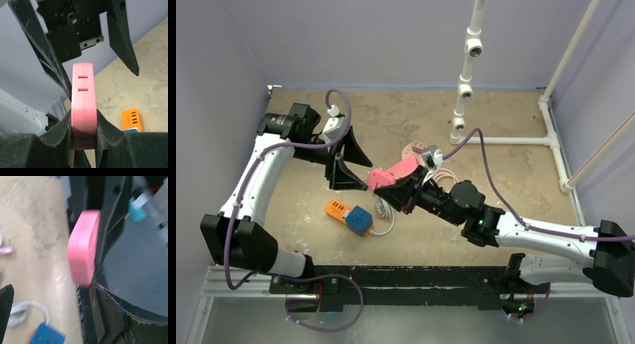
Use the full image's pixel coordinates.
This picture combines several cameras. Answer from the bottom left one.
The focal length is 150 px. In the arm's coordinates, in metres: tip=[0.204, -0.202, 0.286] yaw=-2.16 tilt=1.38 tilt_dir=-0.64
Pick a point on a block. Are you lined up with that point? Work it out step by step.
Block: at (82, 246)
Spot straight below the gripper: (30, 325)
Offset right in the image ≈ 0.011 m
Offset up in the image ≈ 0.014 m
Image right, in the arm's axes = (cos(yaw), sin(yaw)) = (cos(-2.16), sin(-2.16)) = (-0.556, -0.831)
Image up, in the arm's axes = (-sin(yaw), cos(yaw)) = (0.831, -0.556)
Move = offset right * image right + offset up * image up = 0.011 * (-0.556, -0.831) + 0.014 * (0.831, -0.556) = (0.006, -0.017) m
Target = tip + move = (0.204, -0.202) + (0.006, -0.017) = (0.210, -0.219) m
Distance to move = sqrt(0.006^2 + (-0.017)^2) = 0.018 m
Lined up (within 0.02 m)? 0.018 < 0.02, so yes
